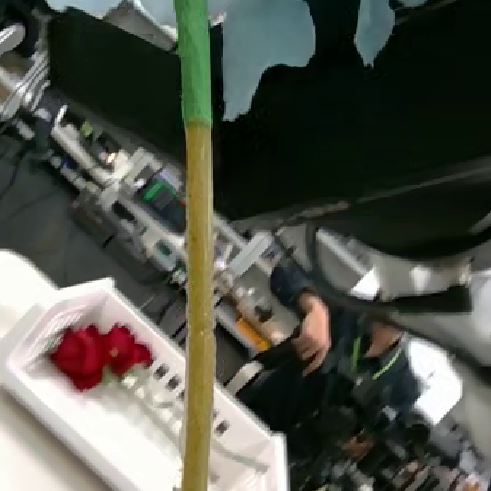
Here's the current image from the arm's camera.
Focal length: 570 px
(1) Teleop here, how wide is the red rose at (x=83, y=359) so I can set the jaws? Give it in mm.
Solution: 72 millimetres
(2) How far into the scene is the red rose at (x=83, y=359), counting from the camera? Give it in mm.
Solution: 755 millimetres
